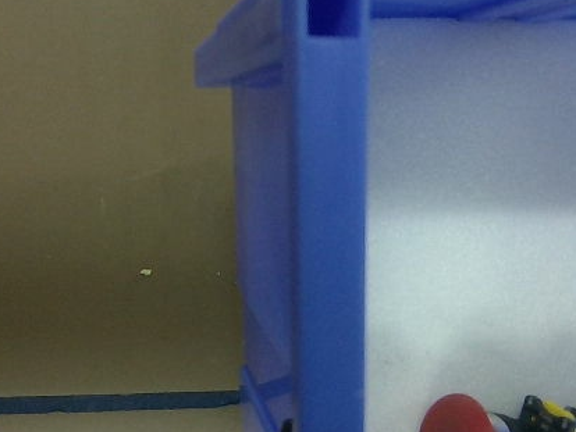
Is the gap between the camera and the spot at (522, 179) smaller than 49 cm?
Yep.
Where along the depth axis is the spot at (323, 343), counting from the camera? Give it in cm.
11.4 cm.
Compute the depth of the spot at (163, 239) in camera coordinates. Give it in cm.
34.5 cm.
